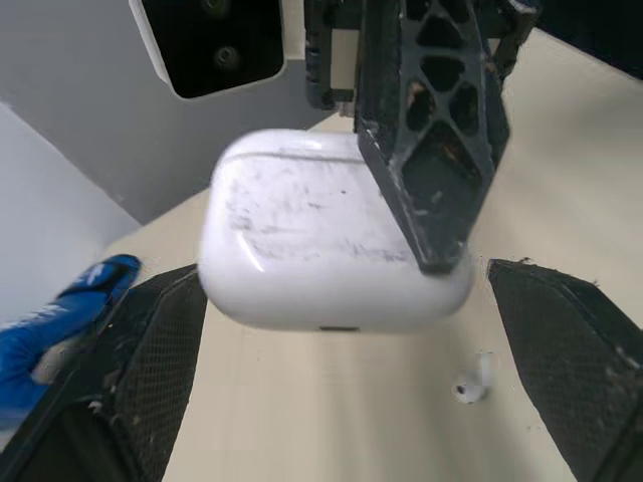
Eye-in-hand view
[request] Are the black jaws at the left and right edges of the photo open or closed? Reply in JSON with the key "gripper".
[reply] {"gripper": "open"}
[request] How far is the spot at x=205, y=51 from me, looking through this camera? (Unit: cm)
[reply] 11.7 cm.
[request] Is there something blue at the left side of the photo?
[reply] Yes, there is.
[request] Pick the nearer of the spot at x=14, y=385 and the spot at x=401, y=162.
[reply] The spot at x=401, y=162.
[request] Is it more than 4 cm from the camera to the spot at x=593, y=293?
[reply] Yep.
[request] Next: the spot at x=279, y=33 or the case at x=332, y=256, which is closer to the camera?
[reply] The case at x=332, y=256.
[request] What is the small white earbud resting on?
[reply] The earbud is on a pale cream-coloured surface.
